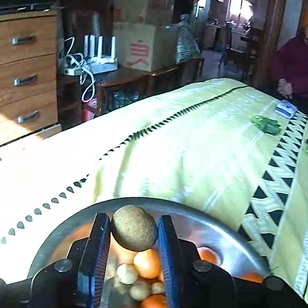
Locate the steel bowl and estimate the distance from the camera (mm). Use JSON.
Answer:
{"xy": [218, 225], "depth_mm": 306}

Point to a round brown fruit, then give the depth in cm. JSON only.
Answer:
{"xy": [134, 228], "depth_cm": 11.4}

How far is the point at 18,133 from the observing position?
3.154 feet

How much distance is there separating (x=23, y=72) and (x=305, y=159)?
3.706 feet

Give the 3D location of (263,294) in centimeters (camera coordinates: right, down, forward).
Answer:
(3.8, 4.7, 6.4)

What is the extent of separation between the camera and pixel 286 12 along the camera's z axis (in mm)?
1514

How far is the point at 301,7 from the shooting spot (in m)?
1.409

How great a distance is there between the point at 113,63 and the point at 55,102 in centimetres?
52.8

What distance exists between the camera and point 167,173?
0.470 metres

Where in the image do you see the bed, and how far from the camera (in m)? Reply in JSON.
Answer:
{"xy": [195, 151], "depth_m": 0.556}

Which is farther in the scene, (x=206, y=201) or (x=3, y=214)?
(x=206, y=201)

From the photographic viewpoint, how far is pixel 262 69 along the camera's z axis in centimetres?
181.0

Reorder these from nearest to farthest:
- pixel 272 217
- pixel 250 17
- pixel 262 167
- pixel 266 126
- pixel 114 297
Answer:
pixel 114 297 → pixel 272 217 → pixel 262 167 → pixel 266 126 → pixel 250 17

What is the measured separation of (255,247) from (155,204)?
196 millimetres

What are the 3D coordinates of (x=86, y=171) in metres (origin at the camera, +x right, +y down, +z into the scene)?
(-0.122, 0.031, 0.416)

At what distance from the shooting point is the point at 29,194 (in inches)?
13.73

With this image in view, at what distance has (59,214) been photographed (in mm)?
327

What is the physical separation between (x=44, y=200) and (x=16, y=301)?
313 mm

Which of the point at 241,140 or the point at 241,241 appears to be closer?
the point at 241,241

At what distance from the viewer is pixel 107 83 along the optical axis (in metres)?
1.247
